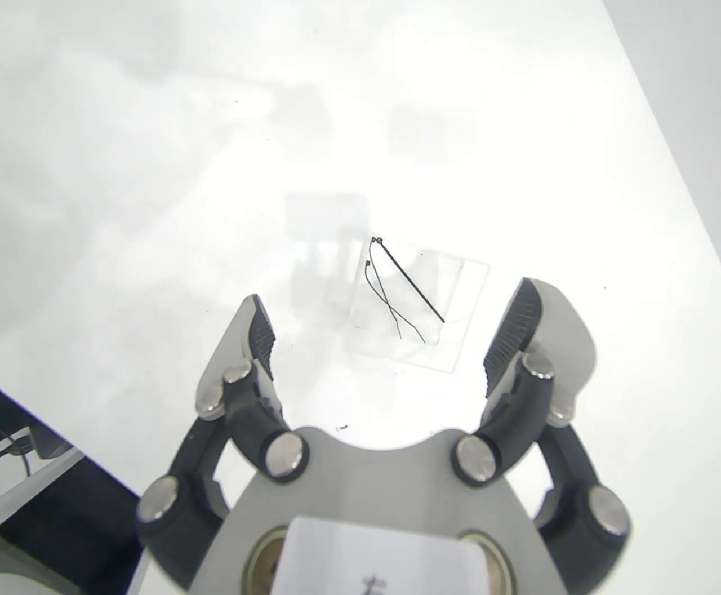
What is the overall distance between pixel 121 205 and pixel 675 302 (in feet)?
1.634

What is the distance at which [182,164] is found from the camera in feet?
0.650

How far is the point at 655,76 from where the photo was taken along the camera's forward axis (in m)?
0.199

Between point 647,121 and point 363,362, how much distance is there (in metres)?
0.321

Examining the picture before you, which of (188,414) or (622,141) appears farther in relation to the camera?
(188,414)

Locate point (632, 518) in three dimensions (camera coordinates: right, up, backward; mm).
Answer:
(294, -282, -292)

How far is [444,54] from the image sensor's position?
19.4 cm

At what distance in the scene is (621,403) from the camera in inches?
10.26

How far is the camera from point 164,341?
22.4 cm

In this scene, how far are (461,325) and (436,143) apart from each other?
16.1 centimetres

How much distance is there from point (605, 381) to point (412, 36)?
359 millimetres

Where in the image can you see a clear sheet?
(469, 316)

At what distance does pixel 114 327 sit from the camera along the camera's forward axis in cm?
22.0

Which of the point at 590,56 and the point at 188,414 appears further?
the point at 188,414

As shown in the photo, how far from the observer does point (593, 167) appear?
0.215 metres

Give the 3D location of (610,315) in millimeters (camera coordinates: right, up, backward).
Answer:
(220, -35, -242)

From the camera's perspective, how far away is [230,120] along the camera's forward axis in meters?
0.194

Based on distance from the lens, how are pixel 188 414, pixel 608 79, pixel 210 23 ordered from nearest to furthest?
pixel 210 23 < pixel 608 79 < pixel 188 414
